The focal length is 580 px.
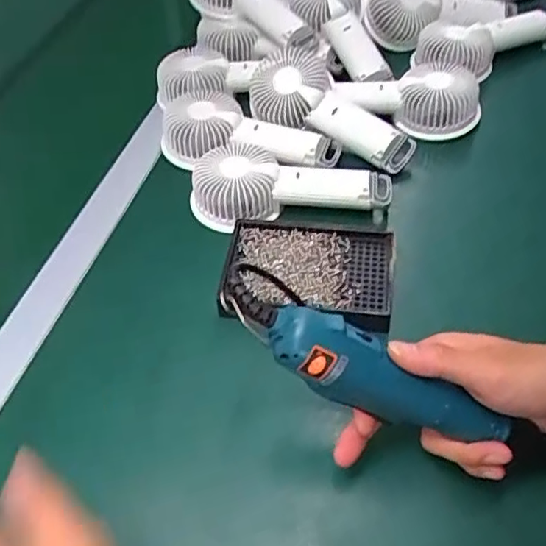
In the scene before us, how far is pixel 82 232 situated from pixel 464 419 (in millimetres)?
387

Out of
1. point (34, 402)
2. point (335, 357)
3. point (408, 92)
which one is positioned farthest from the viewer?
point (408, 92)

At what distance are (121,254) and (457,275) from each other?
1.022 feet

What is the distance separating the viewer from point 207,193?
0.525 metres

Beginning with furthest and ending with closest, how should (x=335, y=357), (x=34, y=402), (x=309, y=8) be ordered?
1. (x=309, y=8)
2. (x=34, y=402)
3. (x=335, y=357)

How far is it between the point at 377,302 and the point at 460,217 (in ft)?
0.564

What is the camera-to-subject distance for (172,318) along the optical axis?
51.5cm

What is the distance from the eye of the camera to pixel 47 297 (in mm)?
502

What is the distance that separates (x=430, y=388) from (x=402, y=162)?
280mm

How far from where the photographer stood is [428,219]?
1.873ft

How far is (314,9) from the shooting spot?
2.163 feet

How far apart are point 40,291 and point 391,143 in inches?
13.67

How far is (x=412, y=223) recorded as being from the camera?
56.8cm

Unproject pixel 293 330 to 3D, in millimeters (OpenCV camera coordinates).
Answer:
(11, 32, 324)

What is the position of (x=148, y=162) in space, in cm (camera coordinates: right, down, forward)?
(-13.5, -12.0, 63.4)

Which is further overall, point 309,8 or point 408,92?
point 309,8

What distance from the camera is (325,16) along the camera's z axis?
0.655 m

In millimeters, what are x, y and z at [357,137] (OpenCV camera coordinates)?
(82, -132, 569)

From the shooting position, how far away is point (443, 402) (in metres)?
0.344

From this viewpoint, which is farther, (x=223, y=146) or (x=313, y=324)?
(x=223, y=146)

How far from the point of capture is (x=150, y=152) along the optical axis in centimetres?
63.1

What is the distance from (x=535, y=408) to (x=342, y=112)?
345 mm

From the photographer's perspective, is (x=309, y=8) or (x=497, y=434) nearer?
(x=497, y=434)
